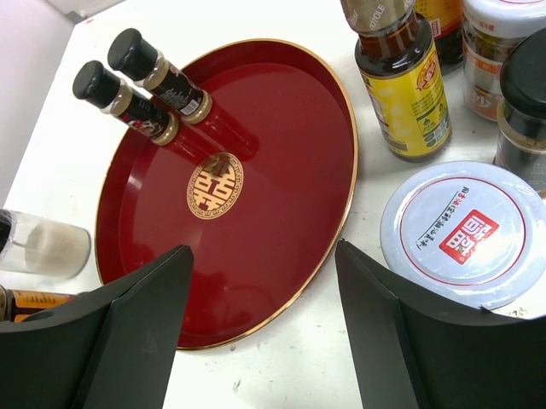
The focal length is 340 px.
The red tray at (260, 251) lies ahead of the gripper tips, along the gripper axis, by 0.072 metres.
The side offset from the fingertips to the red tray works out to 0.006 metres left.
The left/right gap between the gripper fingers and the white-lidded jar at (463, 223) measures 0.080 metres right.
